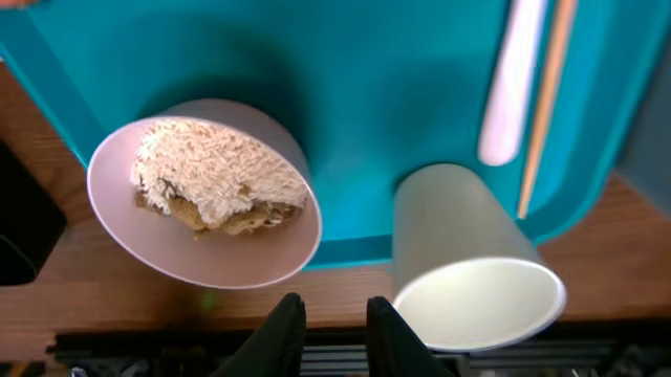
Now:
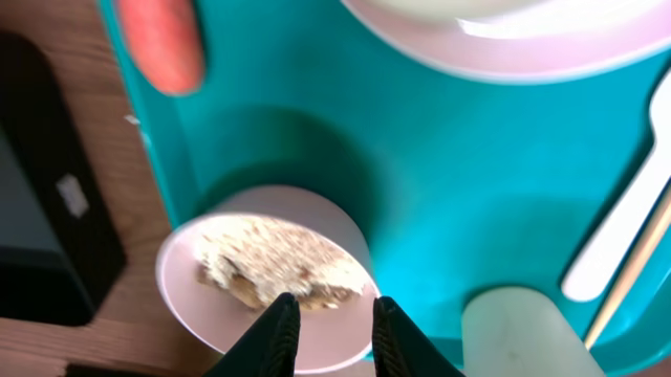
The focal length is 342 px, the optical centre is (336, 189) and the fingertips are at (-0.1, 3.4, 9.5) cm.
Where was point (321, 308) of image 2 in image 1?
[264, 224]
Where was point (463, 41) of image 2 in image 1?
out of view
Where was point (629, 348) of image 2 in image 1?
[557, 207]
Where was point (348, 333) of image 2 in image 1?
[293, 248]
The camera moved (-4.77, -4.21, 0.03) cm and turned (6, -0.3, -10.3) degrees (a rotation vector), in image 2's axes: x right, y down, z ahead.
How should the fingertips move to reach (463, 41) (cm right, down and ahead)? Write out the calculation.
Match in image 1: out of view, so can't triangulate
Depth: about 12.8 cm
Right of the camera = (x - centre x) * depth / focal length = (463 - 336) * 12.8 / 342 = 4.8 cm
Down from the camera = (y - centre y) * depth / focal length = (41 - 189) * 12.8 / 342 = -5.5 cm
Offset = (right, down, depth) - fingertips = (4.8, -5.5, 12.8) - (-0.1, 3.4, 9.5) = (4.9, -8.9, 3.3) cm
Between the fingers? no
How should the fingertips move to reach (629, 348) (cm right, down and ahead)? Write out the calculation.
Match in image 1: (557, 207)
Lens distortion: small
Corrected for the turn = (557, 207) rotated by (-6, 0.3, 10.3) degrees = (553, 284)
Parallax in x = 553 - 629 = -76 px
Pixels from centre = 553 - 336 = 217 px
Depth = (focal length * move right - pixels from centre * move ahead) / parallax = (342 * (-4.77) - 217 * 0.03) / (-76) = (-1631.34 - 6.51) / (-76) = -1637.85 / (-76) = 21.6 cm
Right of the camera: about 18.7 cm
Down from the camera: about 10.2 cm
Offset = (right, down, depth) - fingertips = (18.7, 10.2, 21.6) - (-0.1, 3.4, 9.5) = (18.8, 6.8, 12.1) cm
Between the fingers? no
